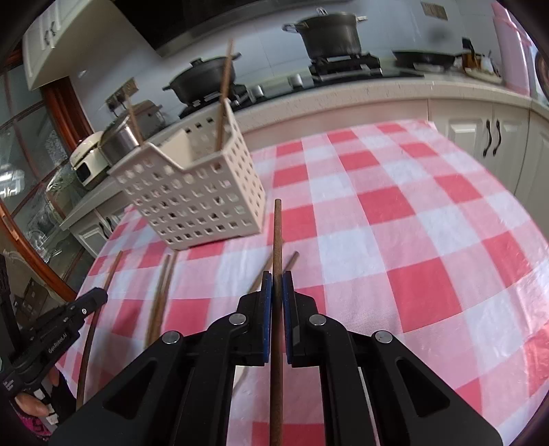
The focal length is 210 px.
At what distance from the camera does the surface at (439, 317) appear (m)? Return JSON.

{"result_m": 0.112}

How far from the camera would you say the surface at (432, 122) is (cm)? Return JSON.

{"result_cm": 36.3}

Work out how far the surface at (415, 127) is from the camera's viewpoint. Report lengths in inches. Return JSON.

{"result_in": 13.1}

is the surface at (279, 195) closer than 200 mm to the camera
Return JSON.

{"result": false}

